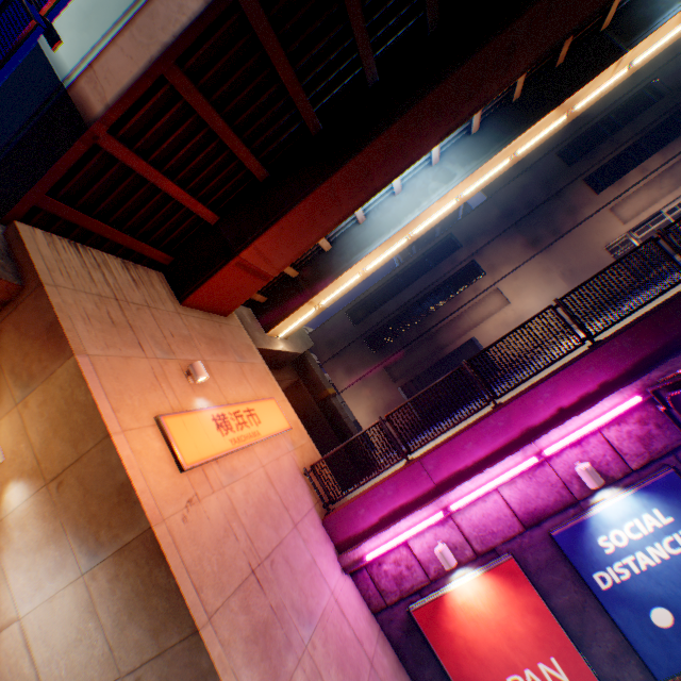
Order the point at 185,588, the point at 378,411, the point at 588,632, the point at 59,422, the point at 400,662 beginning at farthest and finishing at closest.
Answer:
the point at 378,411
the point at 400,662
the point at 588,632
the point at 59,422
the point at 185,588

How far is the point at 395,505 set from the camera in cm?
807

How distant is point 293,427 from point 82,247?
696 centimetres

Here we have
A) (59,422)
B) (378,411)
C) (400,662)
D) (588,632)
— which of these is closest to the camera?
(59,422)

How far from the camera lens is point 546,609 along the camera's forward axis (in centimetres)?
694

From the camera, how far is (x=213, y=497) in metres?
6.12

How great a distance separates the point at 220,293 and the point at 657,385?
10068 millimetres

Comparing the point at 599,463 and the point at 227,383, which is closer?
the point at 599,463

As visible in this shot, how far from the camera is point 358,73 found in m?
8.34

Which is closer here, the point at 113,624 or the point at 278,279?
the point at 113,624

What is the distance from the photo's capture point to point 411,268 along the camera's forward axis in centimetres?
3028

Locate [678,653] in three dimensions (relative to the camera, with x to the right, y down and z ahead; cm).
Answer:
(627, 582, 632)

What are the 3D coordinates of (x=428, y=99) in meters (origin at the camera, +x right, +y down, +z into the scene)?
(2.07, -5.69, 8.04)

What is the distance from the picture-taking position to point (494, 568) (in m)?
7.26

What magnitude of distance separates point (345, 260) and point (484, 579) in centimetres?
1109

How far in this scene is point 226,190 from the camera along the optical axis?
905 centimetres

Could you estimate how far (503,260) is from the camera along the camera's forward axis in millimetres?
27234

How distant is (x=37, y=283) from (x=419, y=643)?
35.0 ft

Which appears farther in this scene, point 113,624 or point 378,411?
point 378,411

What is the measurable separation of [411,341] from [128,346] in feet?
79.4

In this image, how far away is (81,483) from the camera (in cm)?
530

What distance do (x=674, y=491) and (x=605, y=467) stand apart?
1108 mm

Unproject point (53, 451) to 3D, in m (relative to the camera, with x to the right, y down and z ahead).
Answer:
(-4.64, 1.80, 5.51)
